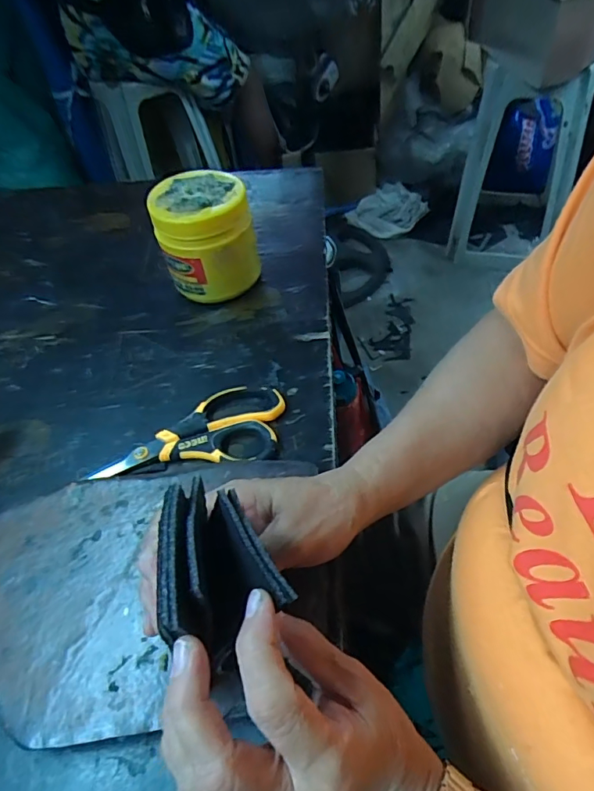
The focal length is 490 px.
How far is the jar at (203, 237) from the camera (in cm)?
49.4
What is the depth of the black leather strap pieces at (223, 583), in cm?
21.6
